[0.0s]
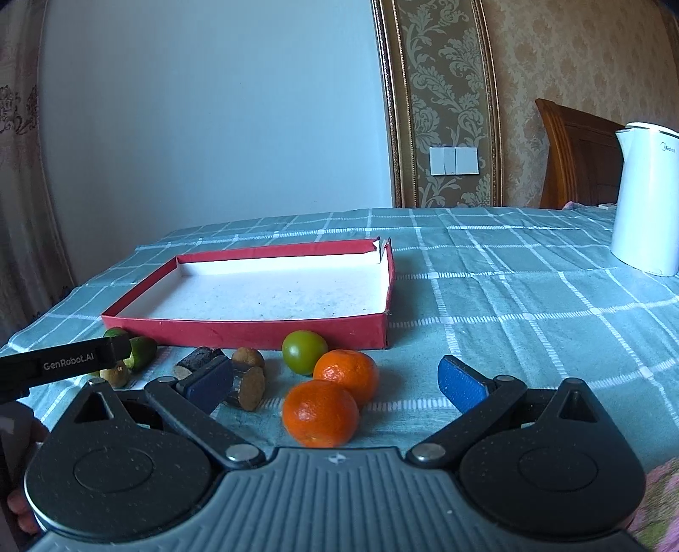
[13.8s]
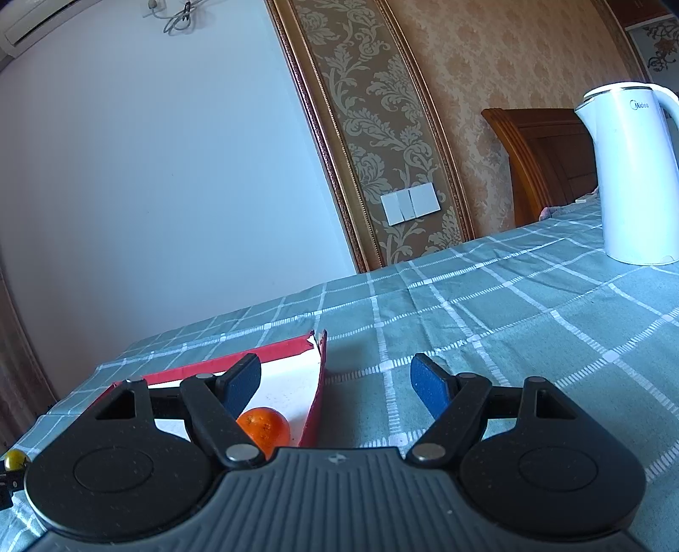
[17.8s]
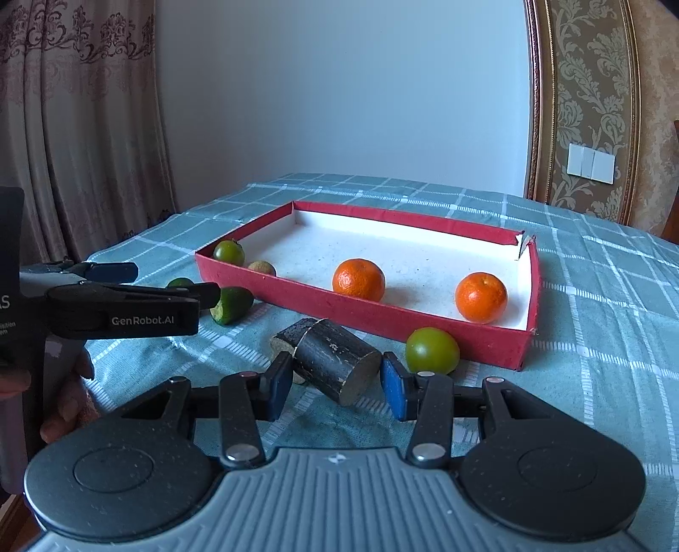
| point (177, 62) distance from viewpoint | 31.9 inches |
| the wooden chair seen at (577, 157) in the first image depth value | 33.6 inches |
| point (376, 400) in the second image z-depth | 9.4 inches |
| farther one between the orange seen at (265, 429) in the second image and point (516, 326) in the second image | Point (516, 326) in the second image |
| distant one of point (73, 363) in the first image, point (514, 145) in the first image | Point (514, 145) in the first image |
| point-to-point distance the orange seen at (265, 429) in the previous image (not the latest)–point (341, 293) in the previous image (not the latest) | 14.8 inches |
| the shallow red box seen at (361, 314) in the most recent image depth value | 8.8 inches |
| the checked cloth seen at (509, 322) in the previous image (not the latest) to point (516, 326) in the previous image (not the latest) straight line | 0.5 inches |
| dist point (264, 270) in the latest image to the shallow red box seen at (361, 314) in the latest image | 4.1 inches |
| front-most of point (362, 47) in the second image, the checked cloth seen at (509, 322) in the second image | The checked cloth seen at (509, 322) in the second image |
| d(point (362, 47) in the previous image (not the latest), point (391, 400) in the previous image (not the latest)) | 37.7 inches |
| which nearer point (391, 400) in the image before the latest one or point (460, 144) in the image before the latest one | Point (391, 400) in the image before the latest one |
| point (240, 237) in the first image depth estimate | 24.0 inches |
